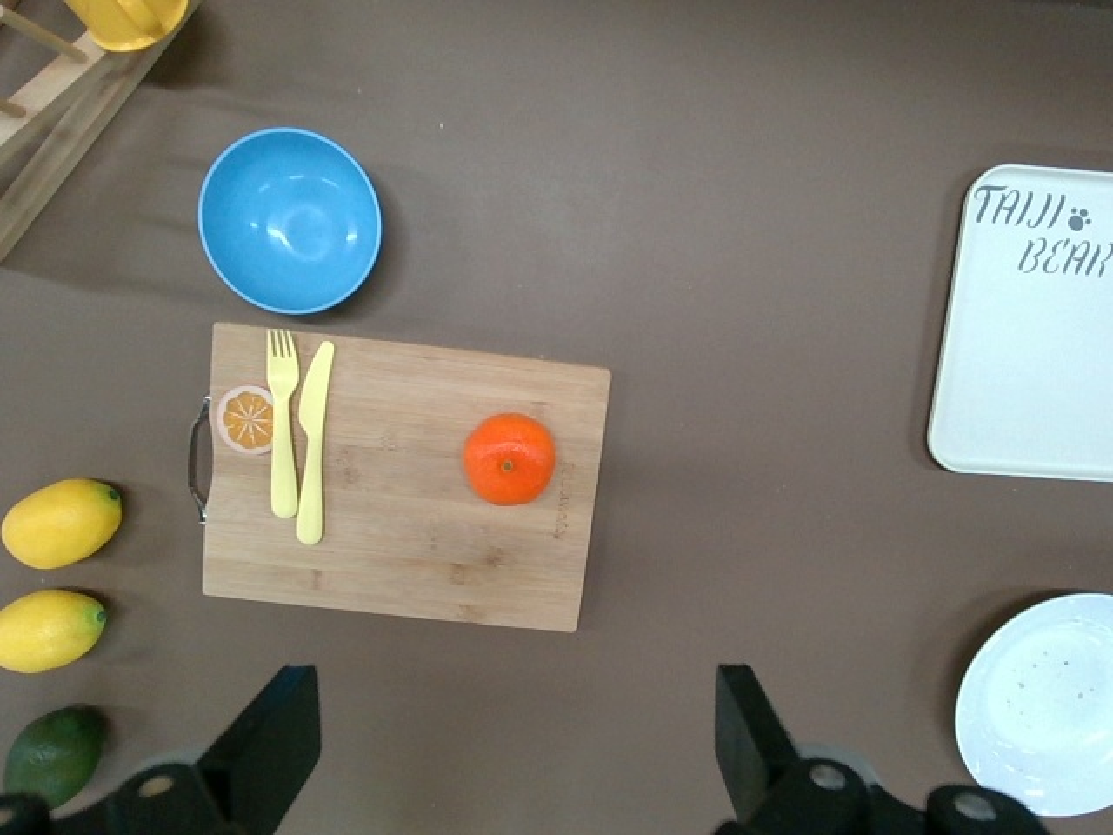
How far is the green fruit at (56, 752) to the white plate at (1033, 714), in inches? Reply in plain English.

The estimated distance from the white plate at (1033, 714) to the green fruit at (56, 752) is 35in.

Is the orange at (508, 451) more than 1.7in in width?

Yes

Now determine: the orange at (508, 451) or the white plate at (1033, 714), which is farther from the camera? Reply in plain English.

When the orange at (508, 451) and the white plate at (1033, 714) are compared by camera distance, the farther is the white plate.

